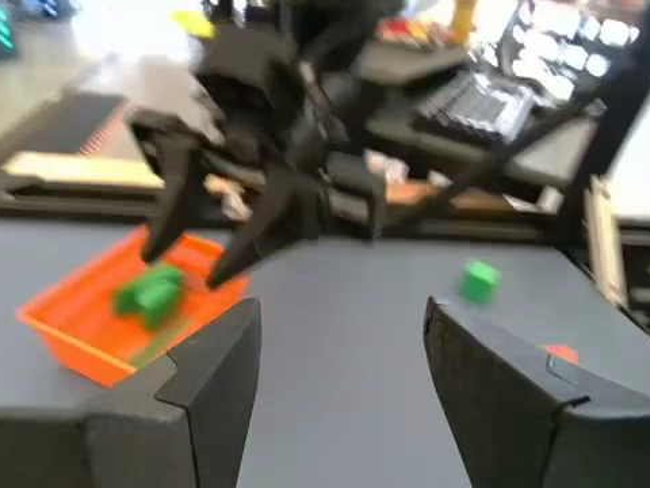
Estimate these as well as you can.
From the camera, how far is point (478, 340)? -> 0.080 m
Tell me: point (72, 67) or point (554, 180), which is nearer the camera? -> point (554, 180)
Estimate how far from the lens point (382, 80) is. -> 0.728 m
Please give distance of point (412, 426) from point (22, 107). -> 3.625 m
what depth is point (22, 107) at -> 2.981 m
